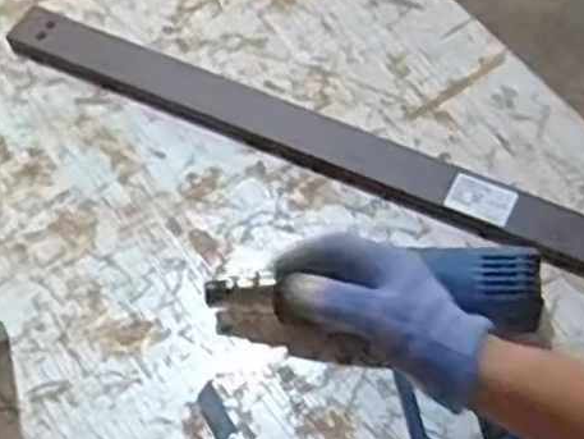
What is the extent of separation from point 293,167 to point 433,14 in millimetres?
246

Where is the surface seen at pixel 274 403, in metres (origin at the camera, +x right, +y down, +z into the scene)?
(-0.014, 0.156, 0.741)

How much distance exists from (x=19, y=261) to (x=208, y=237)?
0.561 ft

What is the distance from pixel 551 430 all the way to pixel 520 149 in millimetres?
440

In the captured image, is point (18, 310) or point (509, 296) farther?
point (18, 310)

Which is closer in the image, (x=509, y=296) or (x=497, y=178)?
(x=509, y=296)

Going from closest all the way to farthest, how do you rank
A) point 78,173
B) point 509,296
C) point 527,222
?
point 509,296
point 527,222
point 78,173

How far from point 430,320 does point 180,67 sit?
0.54 metres

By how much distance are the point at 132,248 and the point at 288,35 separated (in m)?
0.29

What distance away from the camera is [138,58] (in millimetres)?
949

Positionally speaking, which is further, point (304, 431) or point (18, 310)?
point (18, 310)

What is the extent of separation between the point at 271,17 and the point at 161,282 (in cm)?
33.1

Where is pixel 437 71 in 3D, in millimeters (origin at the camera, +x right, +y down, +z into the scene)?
(153, -152, 918)

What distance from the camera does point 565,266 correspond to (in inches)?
30.73

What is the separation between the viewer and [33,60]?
0.97 m

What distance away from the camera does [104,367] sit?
77.5 centimetres

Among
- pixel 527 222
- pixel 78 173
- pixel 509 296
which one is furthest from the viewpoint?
pixel 78 173

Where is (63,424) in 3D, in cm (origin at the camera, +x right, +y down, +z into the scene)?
(-18.7, 17.1, 74.8)

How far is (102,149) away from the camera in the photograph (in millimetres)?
905

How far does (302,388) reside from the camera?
2.450 ft

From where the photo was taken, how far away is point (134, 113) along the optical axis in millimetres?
927

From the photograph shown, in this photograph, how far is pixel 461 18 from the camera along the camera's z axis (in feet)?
3.15

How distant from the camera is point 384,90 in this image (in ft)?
3.00
